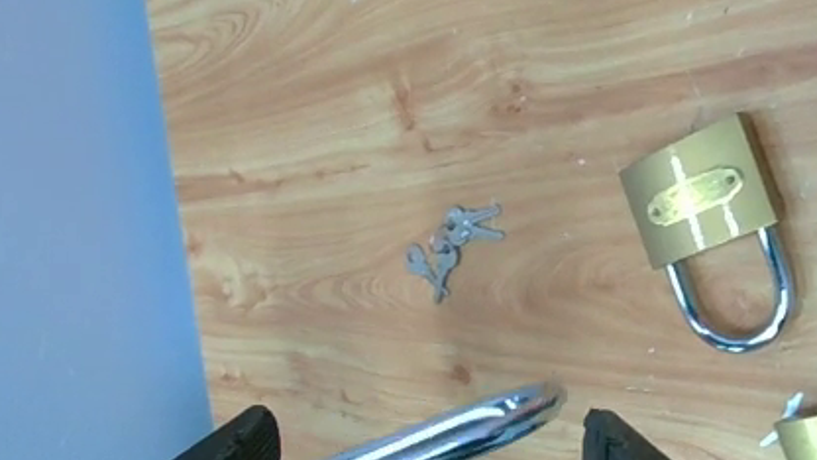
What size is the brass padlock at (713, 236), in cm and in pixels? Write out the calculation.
Actual span ≈ 9.9 cm
Edge pixels: (682, 141), (752, 351)
Span in pixels = √((752 − 682)² + (351 − 141)²) = 221 px
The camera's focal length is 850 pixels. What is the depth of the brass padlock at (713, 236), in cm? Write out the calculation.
Depth = focal length × actual span ÷ span in pixels = 850 × 9.9 ÷ 221 = 38.1 cm
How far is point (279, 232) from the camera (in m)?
0.646
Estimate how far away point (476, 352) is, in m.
0.517
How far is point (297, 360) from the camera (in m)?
0.663
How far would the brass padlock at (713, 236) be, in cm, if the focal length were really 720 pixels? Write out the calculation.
Depth = focal length × actual span ÷ span in pixels = 720 × 9.9 ÷ 221 = 32.3 cm
